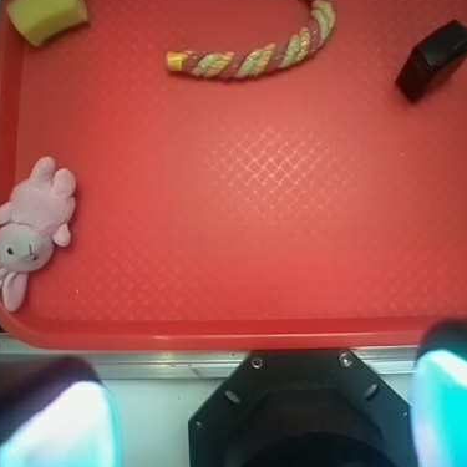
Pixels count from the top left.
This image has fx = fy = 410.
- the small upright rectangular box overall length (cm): 5.8
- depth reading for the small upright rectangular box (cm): 26.1
